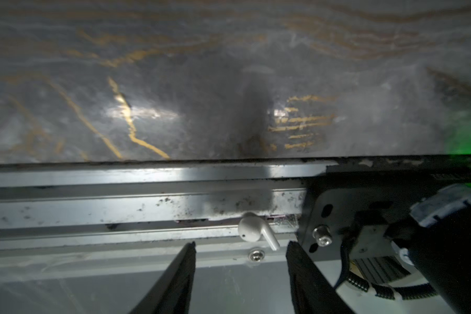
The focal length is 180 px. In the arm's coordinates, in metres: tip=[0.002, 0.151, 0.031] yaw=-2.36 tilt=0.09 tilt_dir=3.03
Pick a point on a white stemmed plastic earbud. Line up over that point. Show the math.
White stemmed plastic earbud: pixel (253, 227)
Going straight down, the gripper lands at: (238, 212)
Gap right in the image: about 0.009 m
Gap up in the image: about -0.005 m
Image right, in the arm's axes = (cos(yaw), sin(yaw)) = (cos(-2.36), sin(-2.36)) = (-0.710, -0.704)
Image up, in the arm's axes = (-sin(yaw), cos(yaw)) = (0.704, -0.710)
Move = gap right * image right + gap up * image up = 0.009 * (-0.710, -0.704) + (-0.005) * (0.704, -0.710) = (-0.010, -0.003) m
Goal = tip + move = (0.002, 0.151) + (-0.010, -0.003) = (-0.008, 0.148) m
Distance to move = sqrt((-0.010)^2 + (-0.003)^2) = 0.010 m
Lined up before moving (within 0.02 m)? 0.010 < 0.02, so yes
